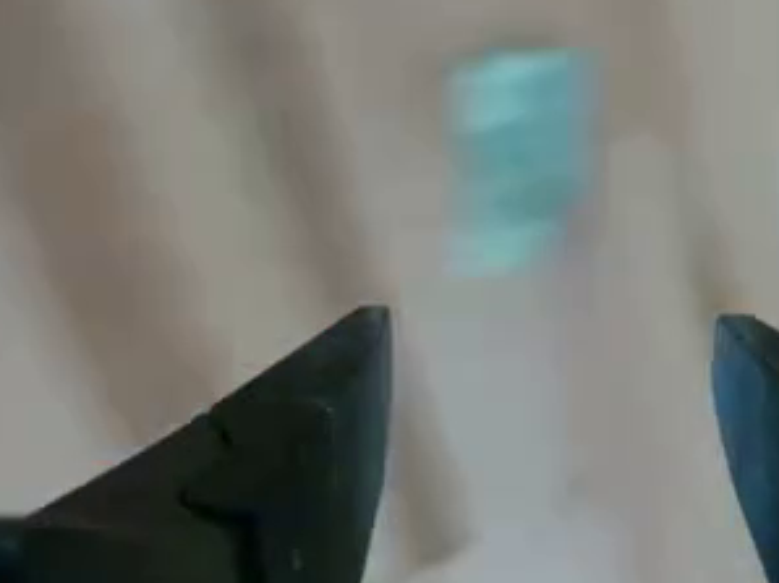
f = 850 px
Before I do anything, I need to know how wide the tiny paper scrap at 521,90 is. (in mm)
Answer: 38 mm
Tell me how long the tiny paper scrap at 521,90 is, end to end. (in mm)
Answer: 63 mm
